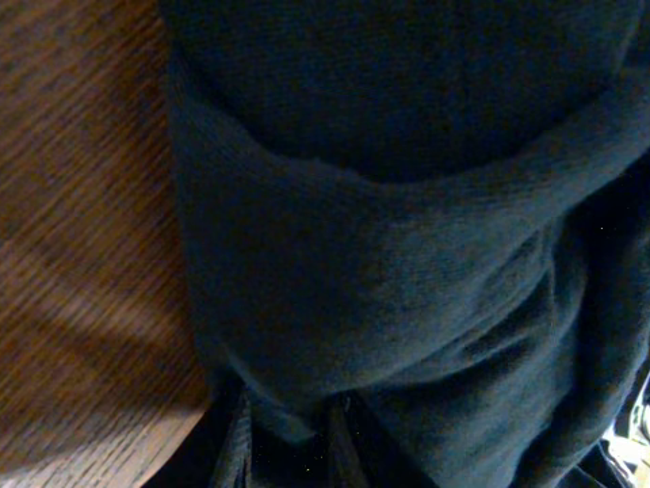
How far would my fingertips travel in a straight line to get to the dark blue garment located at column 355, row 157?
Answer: approximately 0.056 meters
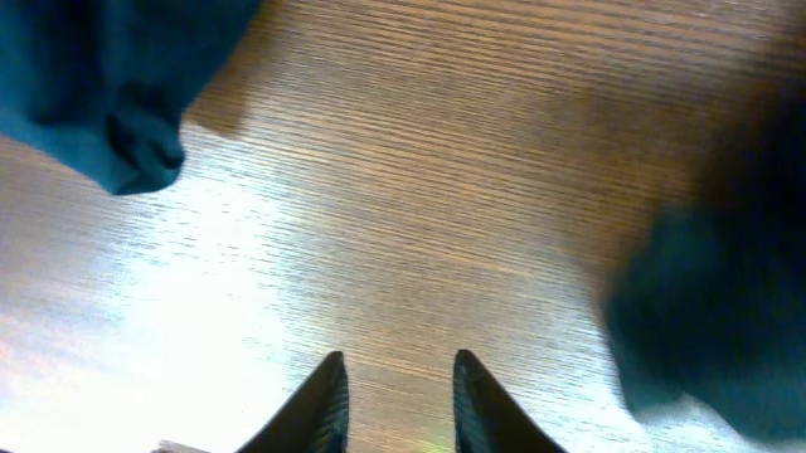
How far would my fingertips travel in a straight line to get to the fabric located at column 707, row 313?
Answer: approximately 0.124 meters
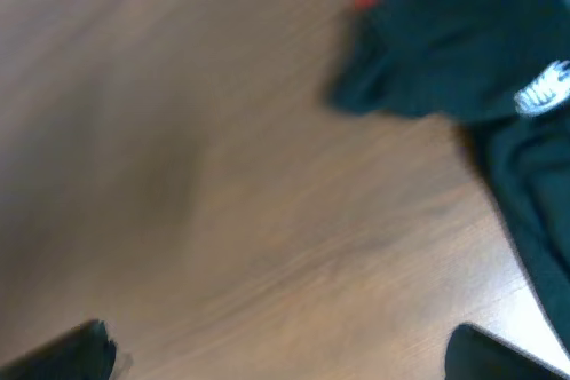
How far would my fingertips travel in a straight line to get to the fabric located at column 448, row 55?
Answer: approximately 0.231 meters
